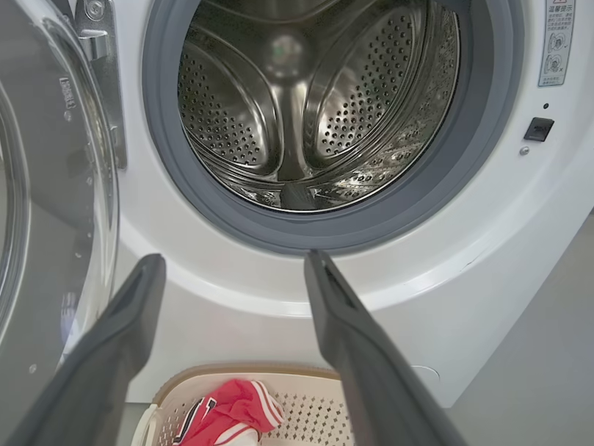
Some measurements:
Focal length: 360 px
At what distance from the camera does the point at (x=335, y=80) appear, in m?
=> Around 0.637 m
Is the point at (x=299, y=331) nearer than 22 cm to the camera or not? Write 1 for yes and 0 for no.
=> 0
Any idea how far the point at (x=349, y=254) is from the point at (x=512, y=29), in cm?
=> Around 25.3 cm
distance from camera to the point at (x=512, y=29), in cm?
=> Around 30.6 cm
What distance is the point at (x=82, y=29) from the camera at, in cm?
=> Around 23.9 cm
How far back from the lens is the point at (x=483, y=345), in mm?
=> Around 513 mm
